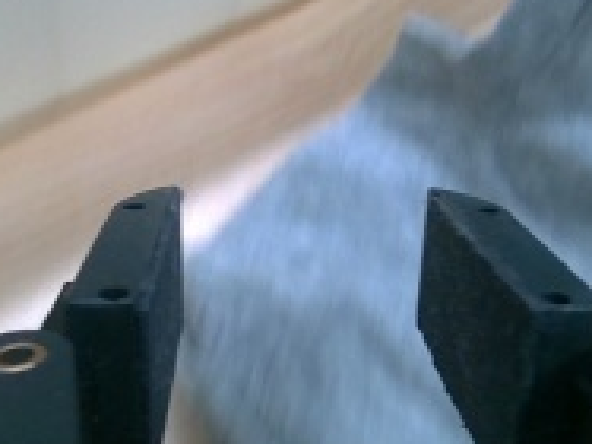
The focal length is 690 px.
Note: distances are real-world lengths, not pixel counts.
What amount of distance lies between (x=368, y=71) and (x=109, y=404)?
153mm

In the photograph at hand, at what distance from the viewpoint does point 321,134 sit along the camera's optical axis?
0.182 m

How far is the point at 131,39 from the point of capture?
170 mm

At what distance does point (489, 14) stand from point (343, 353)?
150mm

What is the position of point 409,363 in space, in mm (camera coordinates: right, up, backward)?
(21, -26, -132)

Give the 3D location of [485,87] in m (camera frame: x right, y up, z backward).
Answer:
(0.043, 0.030, -0.159)

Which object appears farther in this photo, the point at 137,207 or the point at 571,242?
the point at 571,242

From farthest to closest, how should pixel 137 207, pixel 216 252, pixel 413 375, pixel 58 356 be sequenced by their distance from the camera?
pixel 216 252 → pixel 413 375 → pixel 137 207 → pixel 58 356

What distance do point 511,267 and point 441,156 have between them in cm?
9.6

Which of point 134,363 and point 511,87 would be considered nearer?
point 134,363

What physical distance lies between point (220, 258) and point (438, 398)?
0.053 m

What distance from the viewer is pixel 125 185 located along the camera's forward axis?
0.164 m

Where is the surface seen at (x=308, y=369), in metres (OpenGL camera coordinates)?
(0.002, -0.027, -0.127)

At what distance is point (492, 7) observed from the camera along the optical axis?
23.6 centimetres

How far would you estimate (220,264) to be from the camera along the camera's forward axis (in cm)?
14.8

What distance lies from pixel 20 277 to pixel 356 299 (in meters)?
0.072

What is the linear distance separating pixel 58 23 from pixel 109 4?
0.014m

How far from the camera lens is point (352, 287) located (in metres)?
0.145

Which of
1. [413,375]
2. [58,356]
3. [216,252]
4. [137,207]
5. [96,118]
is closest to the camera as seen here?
[58,356]

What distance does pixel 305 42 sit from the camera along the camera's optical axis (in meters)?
0.209

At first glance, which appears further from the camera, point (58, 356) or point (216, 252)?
point (216, 252)

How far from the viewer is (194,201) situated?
16.5cm

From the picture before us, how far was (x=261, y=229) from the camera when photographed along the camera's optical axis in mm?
159
